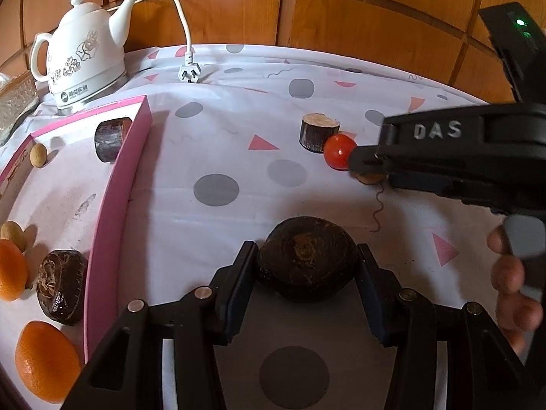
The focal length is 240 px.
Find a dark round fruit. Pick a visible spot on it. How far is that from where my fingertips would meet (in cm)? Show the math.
Where the fingertips would meet: pixel (303, 247), depth: about 13.1 cm
Dark round fruit: pixel (307, 258), depth: about 10.2 cm
Ahead = object depth - fingertip depth = 10.2 - 13.1 = -2.9 cm
Right of the fingertips: about 0.2 cm
Down from the fingertips: about -0.2 cm
Total distance = sqrt(ahead^2 + right^2 + down^2) = sqrt((-2.9)^2 + 0.2^2 + (-0.2)^2) = 2.9 cm
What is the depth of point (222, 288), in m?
0.079
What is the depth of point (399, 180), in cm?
17.8
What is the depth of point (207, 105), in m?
0.220
